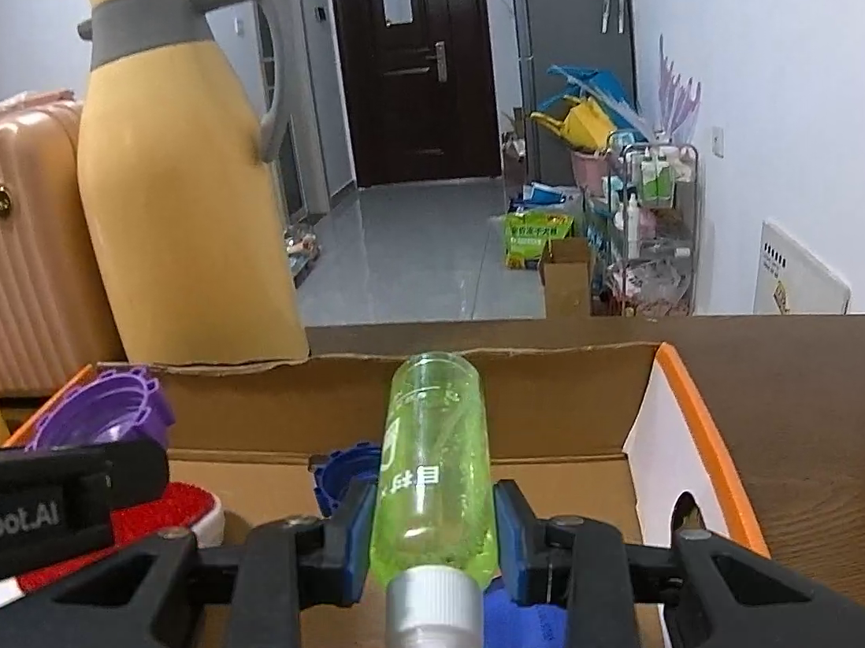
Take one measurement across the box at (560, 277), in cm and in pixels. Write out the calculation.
True span ≈ 16.8 cm
Edges: (541, 278), (590, 276)
Span in the image = √((590 − 541)² + (278 − 276)²) = 49 px
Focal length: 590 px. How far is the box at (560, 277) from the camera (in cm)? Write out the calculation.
Distance = focal length × true span ÷ span in the image = 590 × 16.8 ÷ 49 = 202.3 cm
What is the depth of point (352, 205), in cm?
420.7
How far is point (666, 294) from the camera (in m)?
1.886
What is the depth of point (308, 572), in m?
0.092
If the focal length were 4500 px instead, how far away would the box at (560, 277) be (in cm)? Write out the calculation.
Distance = focal length × true span ÷ span in the image = 4500 × 16.8 ÷ 49 = 1542.9 cm
